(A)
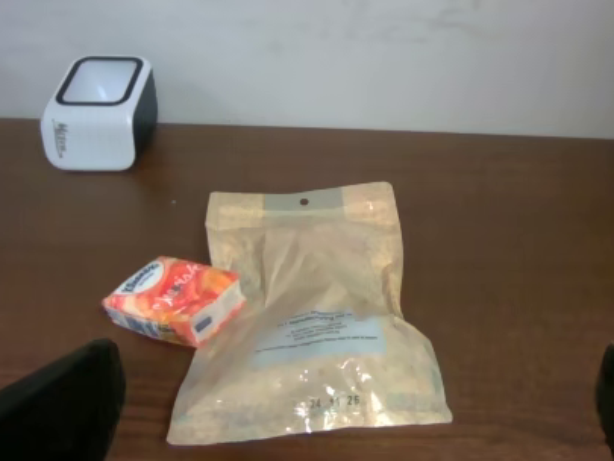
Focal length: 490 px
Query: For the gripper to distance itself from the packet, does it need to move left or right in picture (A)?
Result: right
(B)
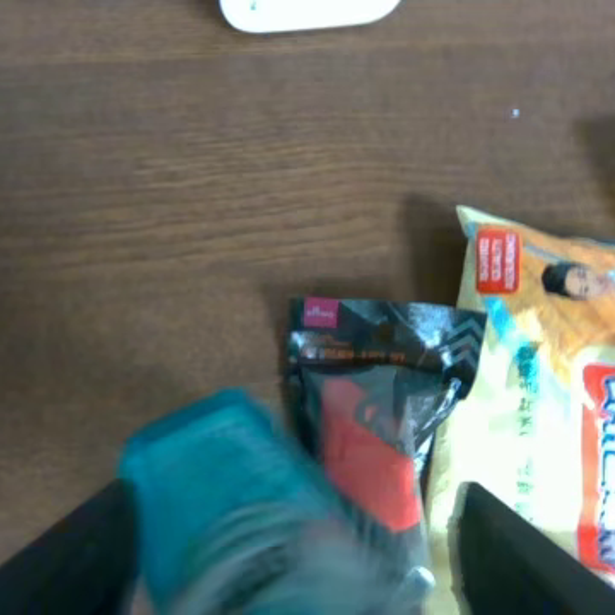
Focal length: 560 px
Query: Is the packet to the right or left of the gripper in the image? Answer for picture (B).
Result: right
